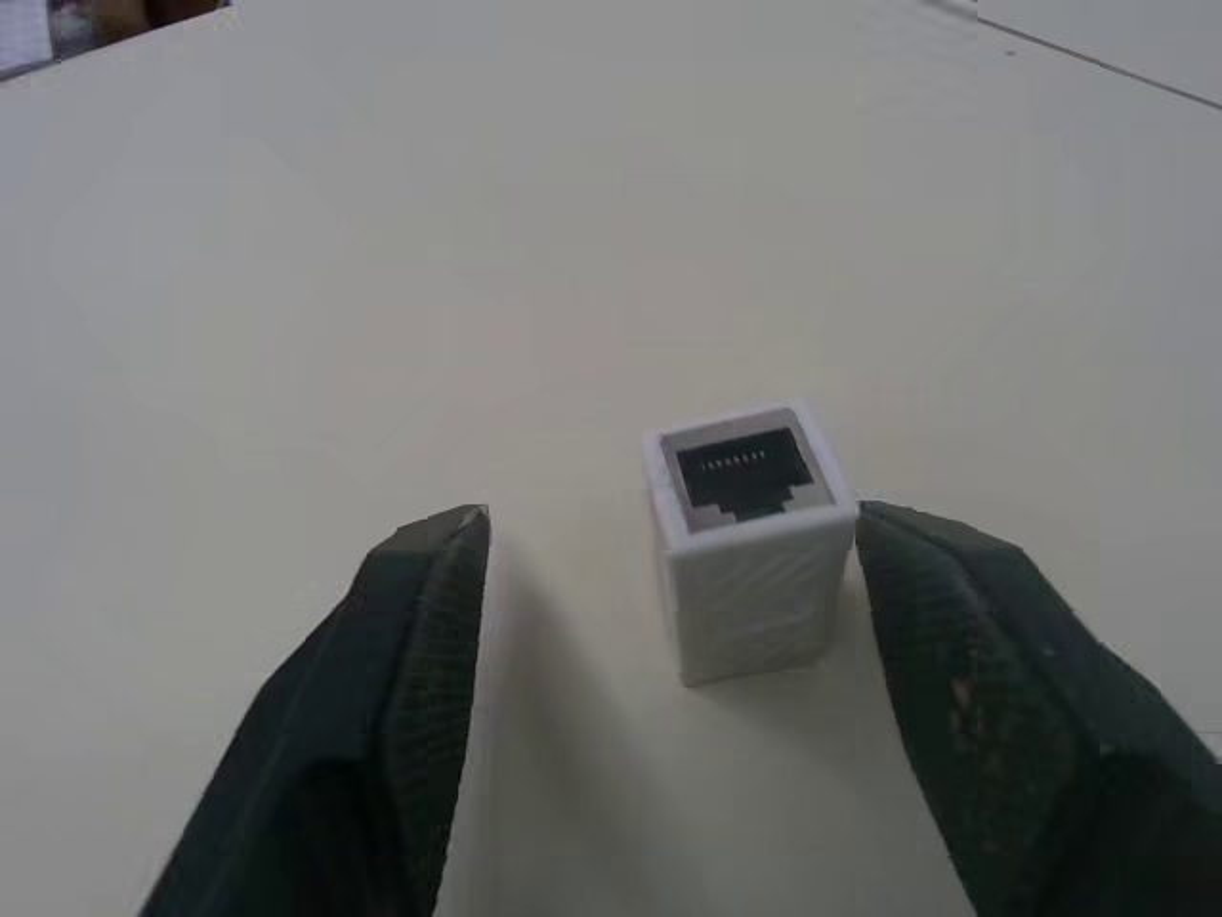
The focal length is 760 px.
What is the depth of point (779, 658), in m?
0.102
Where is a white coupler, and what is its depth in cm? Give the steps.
Pixel: (749, 537)
Endpoints: (662, 559), (854, 524)
Span in pixels = sqrt((854 - 662)^2 + (559 - 524)^2) = 195 px
Real span: about 2.2 cm
Depth = focal length * real span / span in pixels = 760 * 2.2 / 195 = 8.6 cm
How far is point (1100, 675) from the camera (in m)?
0.061
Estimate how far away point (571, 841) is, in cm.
9.1
